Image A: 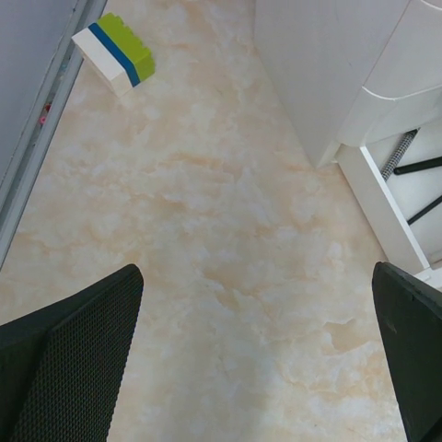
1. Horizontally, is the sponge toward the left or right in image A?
left
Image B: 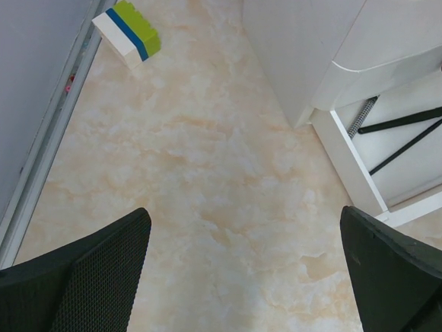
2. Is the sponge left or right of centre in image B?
left
